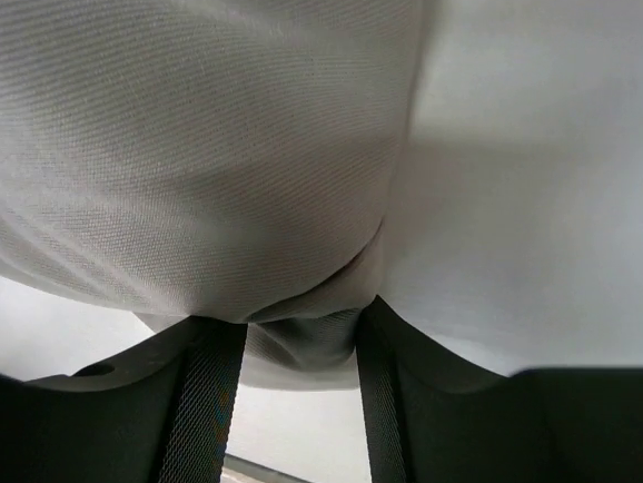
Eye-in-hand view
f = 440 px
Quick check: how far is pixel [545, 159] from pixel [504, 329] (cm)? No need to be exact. 6
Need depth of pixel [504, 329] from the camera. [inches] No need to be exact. 5
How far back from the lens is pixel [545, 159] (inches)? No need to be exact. 4
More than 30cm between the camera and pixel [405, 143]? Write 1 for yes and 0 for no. 0
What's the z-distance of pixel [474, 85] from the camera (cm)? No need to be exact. 9
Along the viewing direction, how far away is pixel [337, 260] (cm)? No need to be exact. 11
